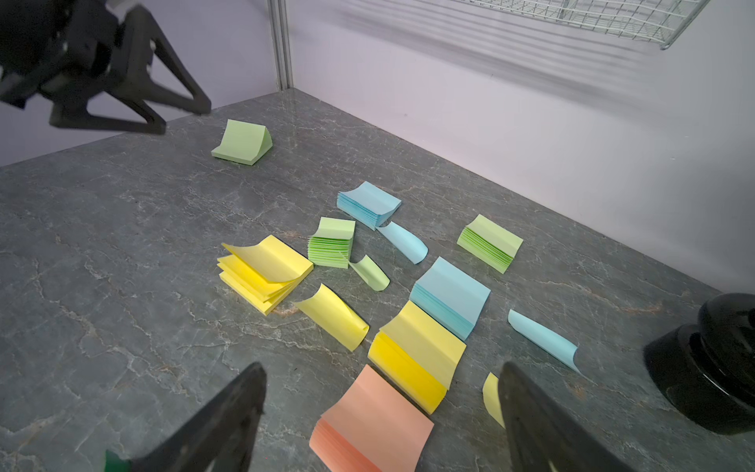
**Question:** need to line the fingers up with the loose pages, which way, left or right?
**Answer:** Left.

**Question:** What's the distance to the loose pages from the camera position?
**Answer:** Approximately 300 millimetres.

